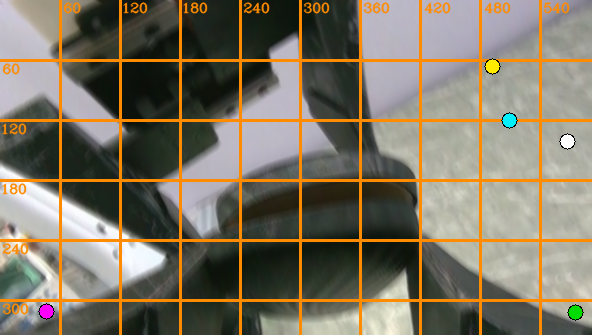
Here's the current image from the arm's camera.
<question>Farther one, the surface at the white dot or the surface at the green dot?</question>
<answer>The surface at the white dot, it's more distant.</answer>
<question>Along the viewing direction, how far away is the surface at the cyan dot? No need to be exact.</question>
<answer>I'd estimate 58 cm.</answer>
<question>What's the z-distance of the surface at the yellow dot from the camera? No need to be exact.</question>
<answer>Estimated at 68 cm.</answer>
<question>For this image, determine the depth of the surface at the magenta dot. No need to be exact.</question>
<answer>68 cm or so.</answer>
